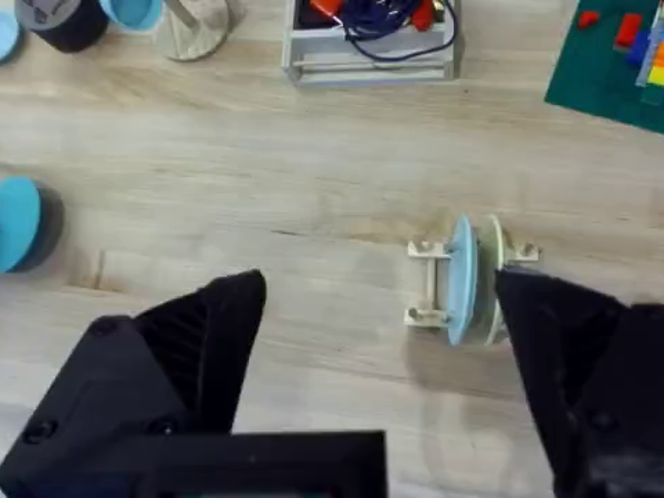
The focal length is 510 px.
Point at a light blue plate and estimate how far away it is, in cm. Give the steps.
Location: (13, 206)
Edge pixels: (0, 271), (19, 177)
Apparent size = √((19 − 0)² + (271 − 177)²) = 96 px
Real size ≈ 11.1 cm
Distance = focal length × real size / apparent size = 510 × 11.1 / 96 = 59.0 cm
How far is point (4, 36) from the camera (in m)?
0.662
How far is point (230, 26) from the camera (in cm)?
61.5
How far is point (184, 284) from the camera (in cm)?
55.6
